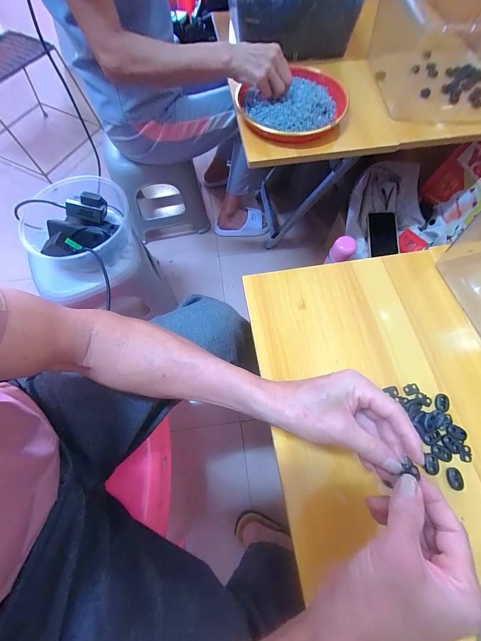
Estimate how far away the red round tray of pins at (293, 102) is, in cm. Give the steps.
Edge pixels: (234, 102), (348, 102)
Actual size ~ 22.7 cm
Size in pixels = 348 - 234 = 114 px
Focal length ~ 270 px
Depth = focal length * actual size / size in pixels = 270 * 22.7 / 114 = 53.8 cm
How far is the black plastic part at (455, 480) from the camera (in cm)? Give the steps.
Edge pixels: (450, 467), (459, 491)
Actual size ~ 2.8 cm
Size in pixels = sqrt((459 - 450)**2 + (491 - 467)**2) = 26 px
Depth = focal length * actual size / size in pixels = 270 * 2.8 / 26 = 29.1 cm
